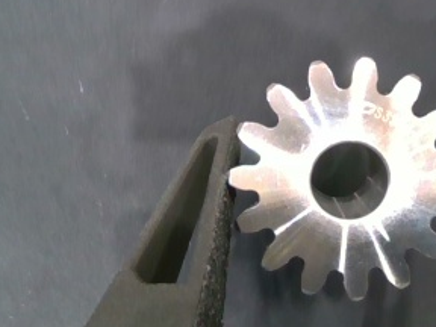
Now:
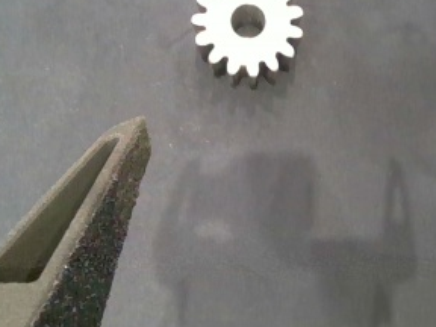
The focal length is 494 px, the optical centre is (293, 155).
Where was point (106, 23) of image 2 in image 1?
[70, 166]
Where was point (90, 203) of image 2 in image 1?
on the gripper
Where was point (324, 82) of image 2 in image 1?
hidden
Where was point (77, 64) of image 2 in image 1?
[27, 234]
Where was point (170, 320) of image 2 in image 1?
out of view
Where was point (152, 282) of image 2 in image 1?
out of view
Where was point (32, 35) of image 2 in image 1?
out of view
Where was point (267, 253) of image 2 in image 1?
out of view
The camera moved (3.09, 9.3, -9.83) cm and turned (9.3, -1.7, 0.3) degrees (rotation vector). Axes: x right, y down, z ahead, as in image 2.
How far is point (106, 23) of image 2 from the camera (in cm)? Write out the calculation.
Match in image 1: (70, 166)
Lens distortion: small
With the camera's turn undone = (70, 166) rotated by (-9.3, 1.7, -0.3) degrees = (84, 248)
Parallax in y = 248 - 23 = 225 px
Pixels from centre = 248 - 155 = 93 px
Depth = (focal length * move down - pixels from centre * move ahead) / parallax = (494 * 9.3 - 93 * (-9.83)) / 225 = (4594.2 - (-914.19)) / 225 = 5508.39 / 225 = 24.5 cm
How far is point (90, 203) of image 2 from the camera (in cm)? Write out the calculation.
Match in image 1: it moves with the camera, so can't triangulate
Depth: about 9.3 cm
